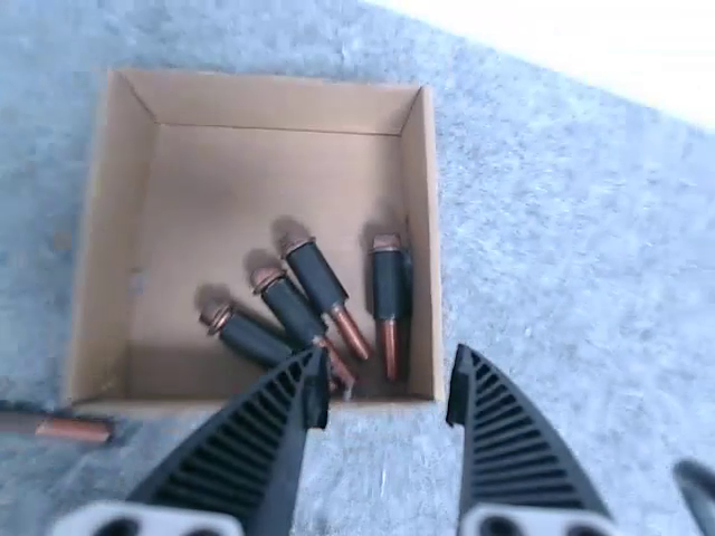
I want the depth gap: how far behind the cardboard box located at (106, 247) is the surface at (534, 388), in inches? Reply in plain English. I'd say 1.9 inches.
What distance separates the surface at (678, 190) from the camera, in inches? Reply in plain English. 12.1 inches or so.
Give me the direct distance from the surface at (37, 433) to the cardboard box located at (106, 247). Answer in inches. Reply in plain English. roughly 4.0 inches
